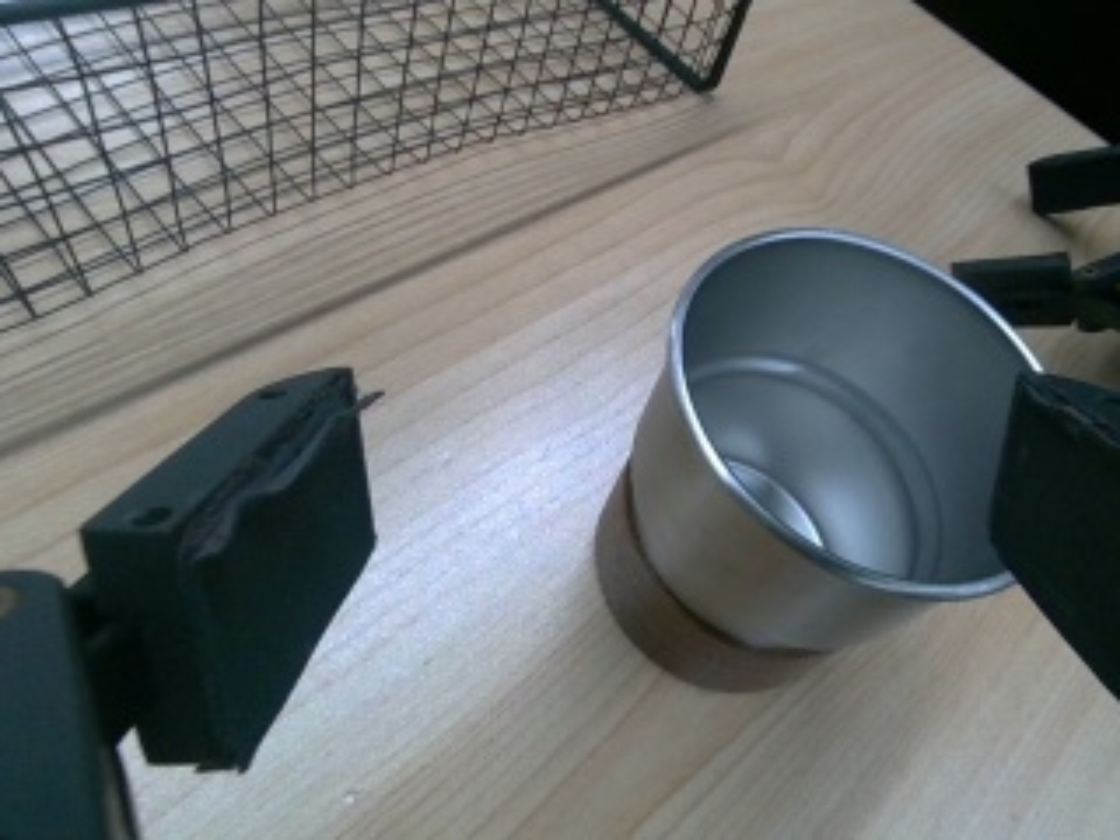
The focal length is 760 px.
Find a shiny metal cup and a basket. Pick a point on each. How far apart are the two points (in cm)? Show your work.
Shiny metal cup: pixel (817, 456), depth ≈ 19.8 cm
Basket: pixel (117, 127), depth ≈ 20.9 cm
Difference across the image ≈ 21.1 cm
Depth difference = 20.9 − 19.8 = 1.1 cm
Total distance = √(difference across the image² + depth difference²) = √(21.1² + 1.1²) = 21.1 cm
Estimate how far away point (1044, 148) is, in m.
0.368
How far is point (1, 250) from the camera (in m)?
0.200
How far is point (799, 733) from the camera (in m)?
0.184
